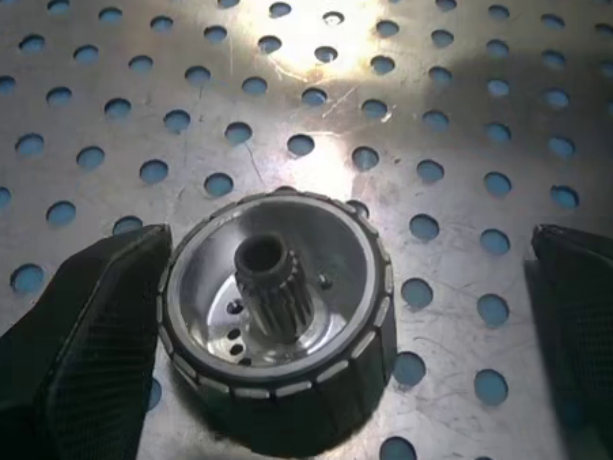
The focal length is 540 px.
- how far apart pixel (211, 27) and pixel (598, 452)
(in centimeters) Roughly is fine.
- 13 centimeters.
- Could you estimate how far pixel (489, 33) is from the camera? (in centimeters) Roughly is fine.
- 15 centimeters.
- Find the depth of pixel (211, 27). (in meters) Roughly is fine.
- 0.15 meters.
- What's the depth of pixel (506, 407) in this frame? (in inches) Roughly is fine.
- 4 inches.
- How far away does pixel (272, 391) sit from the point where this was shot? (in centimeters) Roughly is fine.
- 8 centimeters.
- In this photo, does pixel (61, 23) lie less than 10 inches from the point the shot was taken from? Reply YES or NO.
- YES.
